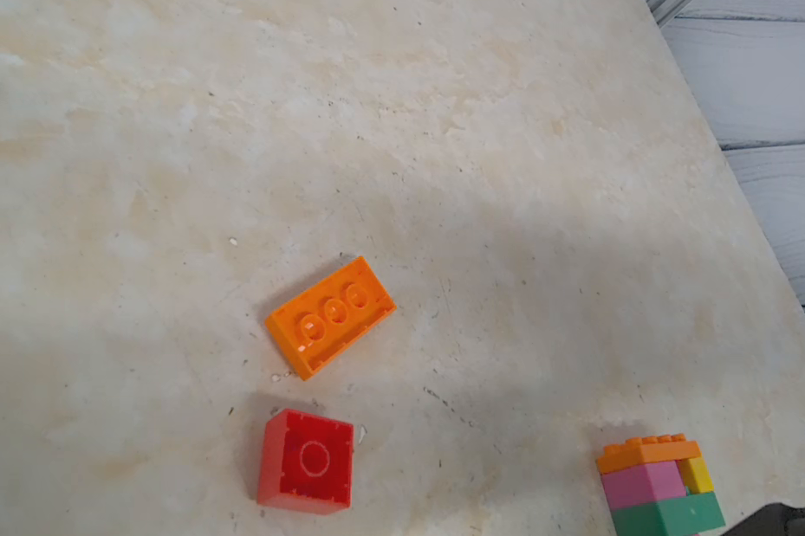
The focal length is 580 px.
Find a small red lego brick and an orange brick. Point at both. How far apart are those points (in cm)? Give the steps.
Small red lego brick: at (306, 476), depth: about 22.4 cm
Orange brick: at (317, 325), depth: about 26.7 cm
Gap across the image: about 5.0 cm
Depth gap = 26.7 - 22.4 = 4.3 cm
Straight-line distance = sqrt(gap across the image^2 + depth gap^2) = sqrt(5.0^2 + 4.3^2) = 6.6 cm
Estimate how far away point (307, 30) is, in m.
0.368
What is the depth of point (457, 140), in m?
0.409
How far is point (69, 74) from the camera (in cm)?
26.0
